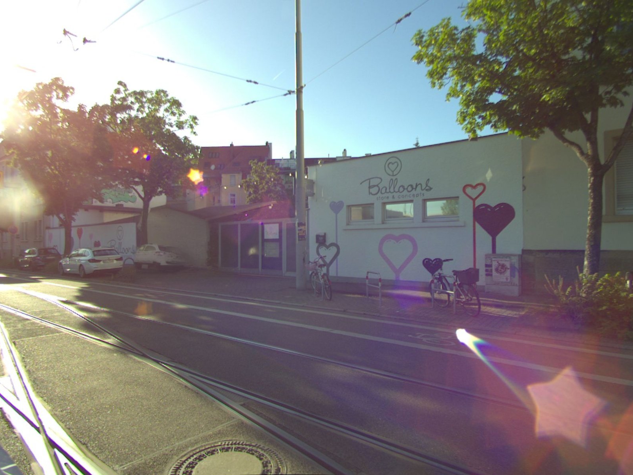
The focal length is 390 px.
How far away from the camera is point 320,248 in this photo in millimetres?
14462

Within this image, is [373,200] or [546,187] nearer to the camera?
[546,187]

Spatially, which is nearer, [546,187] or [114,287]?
[546,187]

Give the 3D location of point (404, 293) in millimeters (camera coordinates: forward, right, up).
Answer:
(11388, 2486, -1541)

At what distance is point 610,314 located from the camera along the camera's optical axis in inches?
274

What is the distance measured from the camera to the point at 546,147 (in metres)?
10.3

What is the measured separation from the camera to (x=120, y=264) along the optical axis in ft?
63.7

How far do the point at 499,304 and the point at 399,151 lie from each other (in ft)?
17.9

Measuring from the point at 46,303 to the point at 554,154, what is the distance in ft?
44.4

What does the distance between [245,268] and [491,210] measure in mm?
10263

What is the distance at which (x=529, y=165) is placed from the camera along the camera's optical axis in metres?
10.5

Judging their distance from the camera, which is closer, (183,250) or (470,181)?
(470,181)

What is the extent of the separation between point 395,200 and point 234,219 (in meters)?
9.34

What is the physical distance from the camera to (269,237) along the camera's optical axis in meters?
16.4

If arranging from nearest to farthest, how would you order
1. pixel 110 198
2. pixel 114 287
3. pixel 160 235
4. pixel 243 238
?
pixel 114 287 → pixel 243 238 → pixel 160 235 → pixel 110 198

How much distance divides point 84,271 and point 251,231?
8.81 metres

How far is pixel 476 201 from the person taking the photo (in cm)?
1124

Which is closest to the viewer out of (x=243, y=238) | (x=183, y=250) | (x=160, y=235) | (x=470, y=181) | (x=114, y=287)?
(x=470, y=181)

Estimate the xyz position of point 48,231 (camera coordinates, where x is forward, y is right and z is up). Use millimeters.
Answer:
(31624, -22447, 507)

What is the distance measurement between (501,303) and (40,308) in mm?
11053

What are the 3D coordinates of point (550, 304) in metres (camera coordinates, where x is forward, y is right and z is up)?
(9.33, 5.26, -1.47)

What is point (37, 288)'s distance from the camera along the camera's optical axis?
13.6 meters

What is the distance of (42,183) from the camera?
2107 cm
